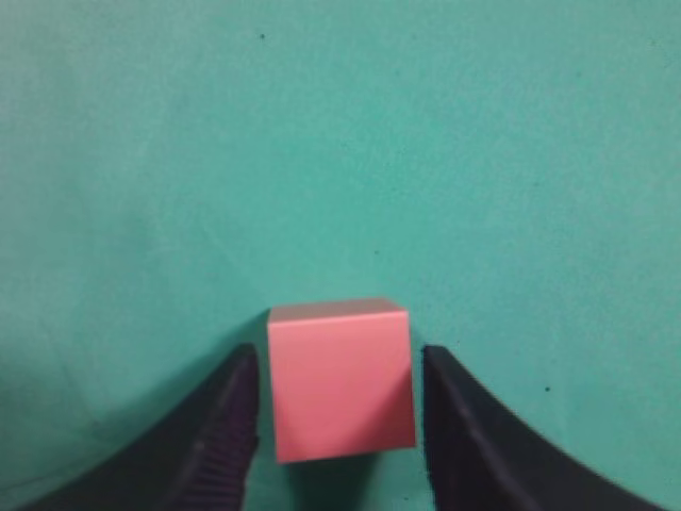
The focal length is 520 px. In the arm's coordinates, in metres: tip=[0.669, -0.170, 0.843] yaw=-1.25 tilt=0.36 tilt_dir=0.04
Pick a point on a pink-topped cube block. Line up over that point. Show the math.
Pink-topped cube block: at (341, 378)
Where the gripper would land: (337, 345)
Error right in the picture ≈ 0.000 m
Error up in the picture ≈ -0.005 m
Picture right, in the arm's axes = (cos(yaw), sin(yaw)) = (cos(-1.25), sin(-1.25)) = (0.315, -0.949)
Picture up, in the arm's axes = (-sin(yaw), cos(yaw)) = (0.949, 0.315)
Move = error right × picture right + error up × picture up = 0.000 × (0.315, -0.949) + (-0.005) × (0.949, 0.315) = (-0.005, -0.002) m
New position = tip + move = (0.669, -0.170) + (-0.005, -0.002) = (0.664, -0.172) m
Length of the move = √((-0.005)² + (-0.002)²) = 0.005 m
Lined up to begin with (within 0.02 m)? 0.005 < 0.02, so yes
